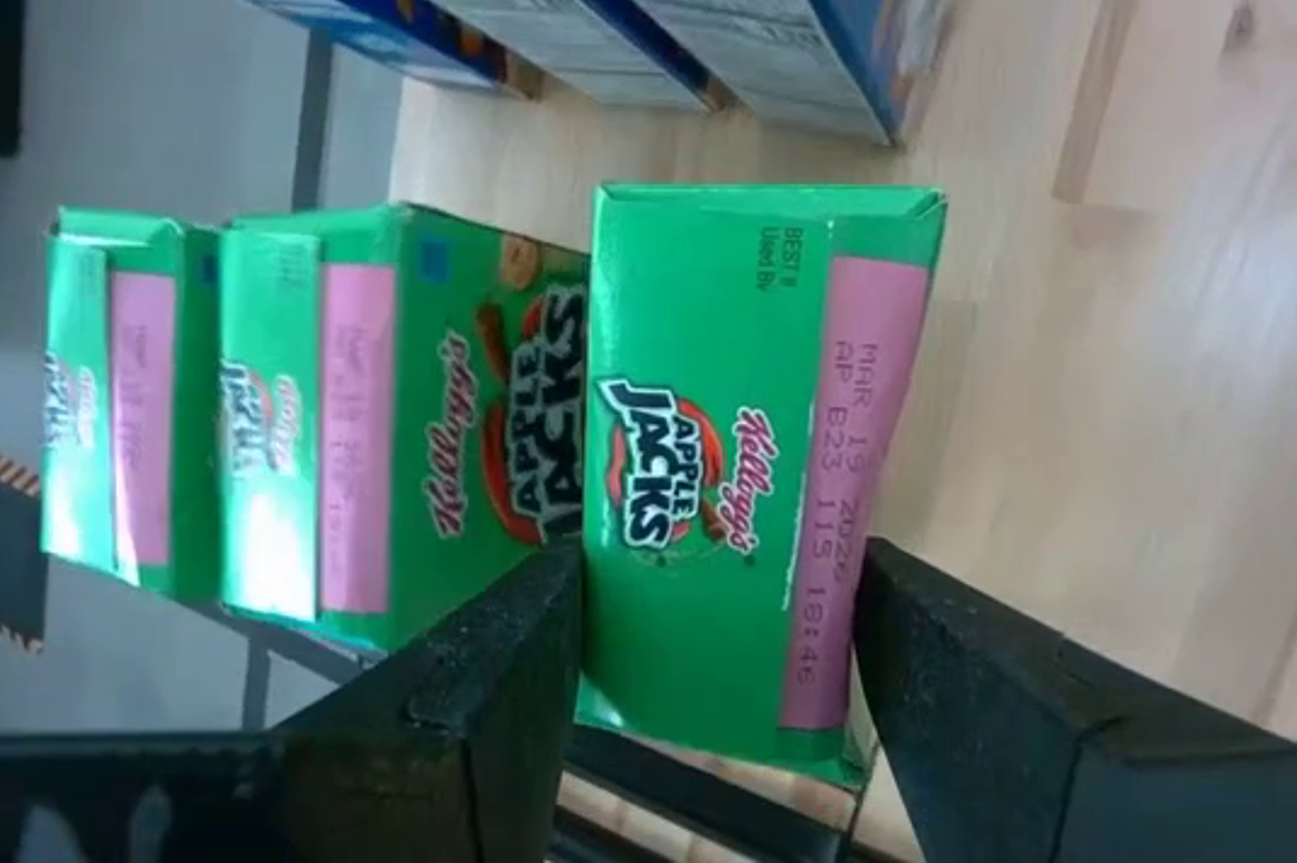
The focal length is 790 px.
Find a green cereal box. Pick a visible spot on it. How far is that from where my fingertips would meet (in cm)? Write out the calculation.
Where the fingertips would meet: pixel (719, 571), depth ≈ 11.0 cm
Green cereal box: pixel (132, 486), depth ≈ 14.6 cm
Forward = object depth - fingertip depth = 14.6 - 11.0 = 3.6 cm
Right of the fingertips ≈ -10.6 cm
Down from the fingertips ≈ -0.9 cm
Distance = sqrt(forward^2 + right^2 + down^2) = sqrt(3.6^2 + (-10.6)^2 + (-0.9)^2) = 11.2 cm
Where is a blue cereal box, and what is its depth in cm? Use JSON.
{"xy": [820, 54], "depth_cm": 13.7}
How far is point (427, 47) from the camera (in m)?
0.200
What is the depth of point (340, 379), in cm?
12.1
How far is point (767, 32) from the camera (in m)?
0.134
